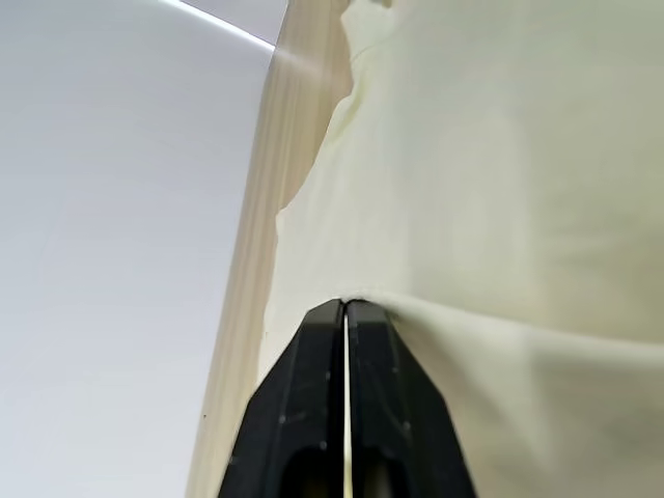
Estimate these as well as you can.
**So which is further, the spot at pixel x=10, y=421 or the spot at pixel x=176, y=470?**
The spot at pixel x=176, y=470.

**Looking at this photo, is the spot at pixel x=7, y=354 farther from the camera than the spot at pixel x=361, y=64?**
Yes.

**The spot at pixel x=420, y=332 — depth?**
0.083 m.

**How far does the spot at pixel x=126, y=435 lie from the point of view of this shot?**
0.551 m.

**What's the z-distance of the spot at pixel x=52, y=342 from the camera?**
0.526 m.

